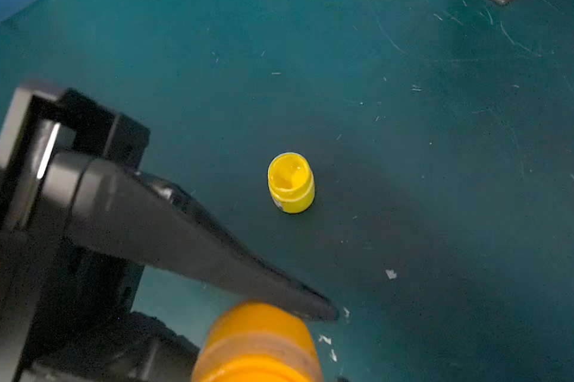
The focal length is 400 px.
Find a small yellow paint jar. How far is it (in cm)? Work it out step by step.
Pixel: (289, 170)
Opposite edges: (291, 152), (291, 212)
Span in pixels = 212 − 152 = 60 px
Real span ≈ 4.1 cm
Depth = focal length × real span ÷ span in pixels = 400 × 4.1 ÷ 60 = 27.3 cm
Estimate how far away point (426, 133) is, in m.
0.311
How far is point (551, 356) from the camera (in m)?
0.234
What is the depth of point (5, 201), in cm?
10.5
